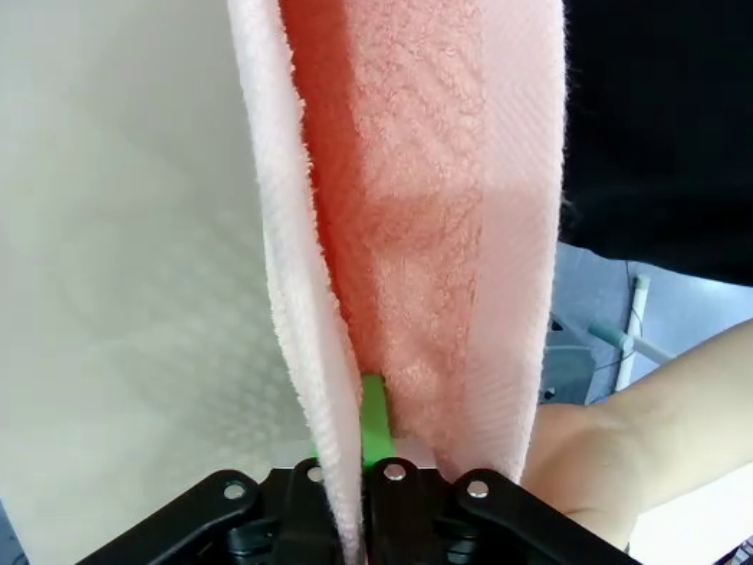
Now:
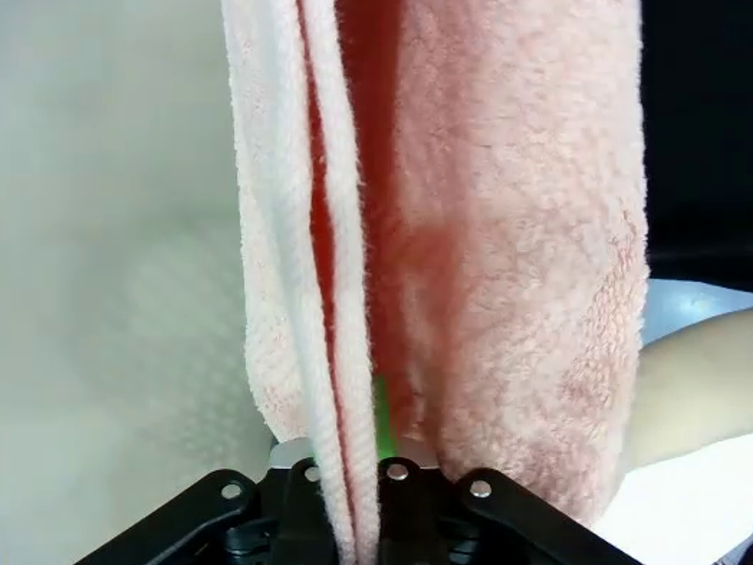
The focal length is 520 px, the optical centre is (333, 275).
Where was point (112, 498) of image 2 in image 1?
[145, 490]
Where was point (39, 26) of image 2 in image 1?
[55, 6]
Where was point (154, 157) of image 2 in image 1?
[181, 136]
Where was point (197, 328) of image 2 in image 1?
[230, 312]
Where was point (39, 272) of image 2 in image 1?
[64, 260]
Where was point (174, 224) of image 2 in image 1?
[204, 205]
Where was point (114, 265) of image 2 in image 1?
[142, 249]
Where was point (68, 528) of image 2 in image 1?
[99, 523]
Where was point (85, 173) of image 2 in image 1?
[109, 155]
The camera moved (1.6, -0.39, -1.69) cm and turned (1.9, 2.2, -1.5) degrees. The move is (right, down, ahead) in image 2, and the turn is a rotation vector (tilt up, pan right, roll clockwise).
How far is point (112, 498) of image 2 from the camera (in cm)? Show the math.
In image 1: (145, 490)
Lens distortion: too large to triangulate
Depth ≈ 50.9 cm
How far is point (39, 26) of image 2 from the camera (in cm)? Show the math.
In image 1: (55, 6)
Lens distortion: too large to triangulate
Depth ≈ 38.1 cm
